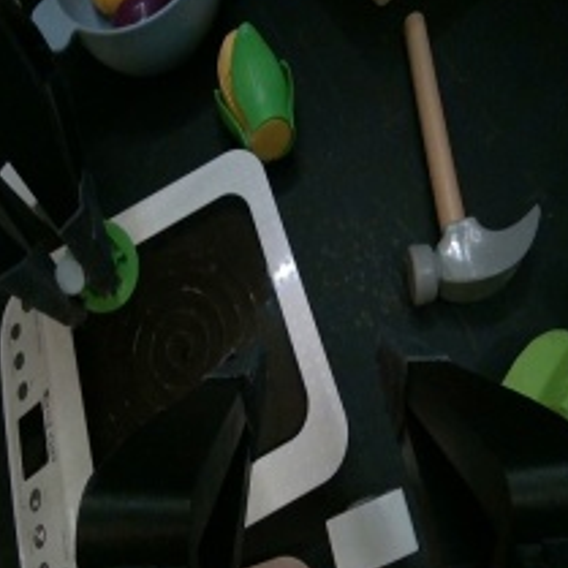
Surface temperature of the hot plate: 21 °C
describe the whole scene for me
A dark tabletop holds a white-framed hot plate with a dark cooking surface, a toy corn cob, a hammer with a wooden-looking handle and a grey bowl with colorful items in it. Black gripper fingers come in from the bottom, and another dark gripper-like tool is at the left by a round green object. Part of a light green object shows at the right edge, and there's a small white square piece near the bottom.
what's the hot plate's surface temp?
21 °C
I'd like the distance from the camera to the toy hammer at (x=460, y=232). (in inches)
9.6
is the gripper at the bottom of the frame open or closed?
It's open, with a clear gap between the two dark fingers.
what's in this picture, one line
A wrist-camera view of a dark table with a white-framed hot plate, a toy corn cob, a hammer and a bowl, with black gripper fingers in the foreground.
